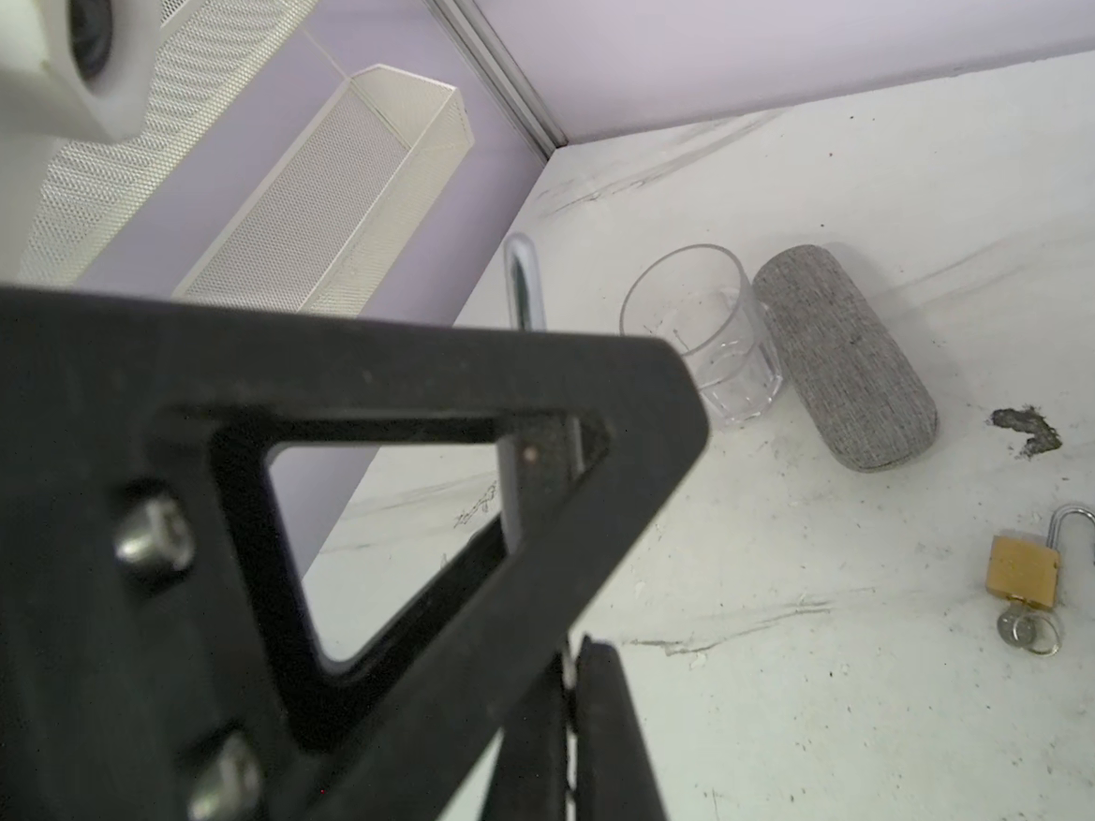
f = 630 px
The physical width of the grey fabric case comes out to 5.8 cm.
